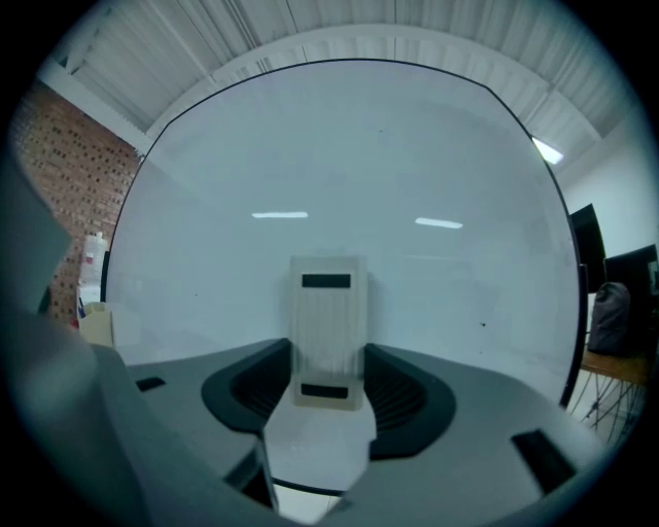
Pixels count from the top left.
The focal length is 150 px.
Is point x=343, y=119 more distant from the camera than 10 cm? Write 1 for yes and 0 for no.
1
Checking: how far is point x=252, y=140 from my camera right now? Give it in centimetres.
It's 19.9 cm away.
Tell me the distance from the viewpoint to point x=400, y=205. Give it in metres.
0.148 m.
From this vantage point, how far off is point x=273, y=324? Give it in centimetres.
Somewhere near 14.1 cm.
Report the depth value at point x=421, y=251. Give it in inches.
Looks like 5.4 in.
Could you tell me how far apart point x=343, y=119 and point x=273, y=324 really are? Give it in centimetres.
About 29.5 cm apart.
